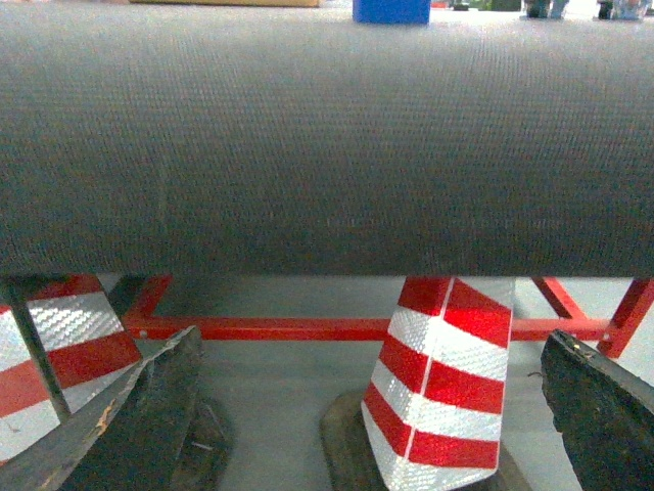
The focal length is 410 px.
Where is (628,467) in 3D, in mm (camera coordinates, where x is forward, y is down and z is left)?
(75, 39, -53)

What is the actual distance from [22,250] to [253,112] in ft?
0.31

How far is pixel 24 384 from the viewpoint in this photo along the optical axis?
48.2 cm

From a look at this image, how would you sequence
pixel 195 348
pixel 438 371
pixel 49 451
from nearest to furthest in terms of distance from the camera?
pixel 49 451
pixel 195 348
pixel 438 371

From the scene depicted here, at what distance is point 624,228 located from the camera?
14.1 cm

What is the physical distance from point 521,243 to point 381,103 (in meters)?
0.07

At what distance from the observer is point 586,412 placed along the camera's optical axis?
0.09m

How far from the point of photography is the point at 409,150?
13.3cm

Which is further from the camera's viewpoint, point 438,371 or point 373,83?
point 438,371

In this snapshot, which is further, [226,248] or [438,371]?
[438,371]

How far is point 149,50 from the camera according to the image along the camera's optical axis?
14.8 cm

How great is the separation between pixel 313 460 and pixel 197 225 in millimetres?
824

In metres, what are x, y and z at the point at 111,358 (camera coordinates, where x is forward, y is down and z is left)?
(0.594, 0.150, 0.323)

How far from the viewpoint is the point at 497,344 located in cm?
59.9

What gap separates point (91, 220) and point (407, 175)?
10.8cm

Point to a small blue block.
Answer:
(390,9)

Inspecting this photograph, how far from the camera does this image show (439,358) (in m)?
0.59

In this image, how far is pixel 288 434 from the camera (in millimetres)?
865
